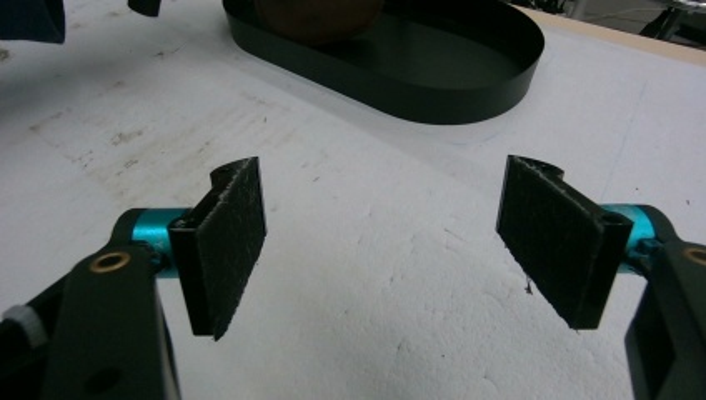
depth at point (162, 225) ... 82 millimetres
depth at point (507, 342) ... 160 millimetres
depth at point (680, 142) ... 241 millimetres
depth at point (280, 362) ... 158 millimetres
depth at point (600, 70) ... 297 millimetres
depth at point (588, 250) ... 75 millimetres
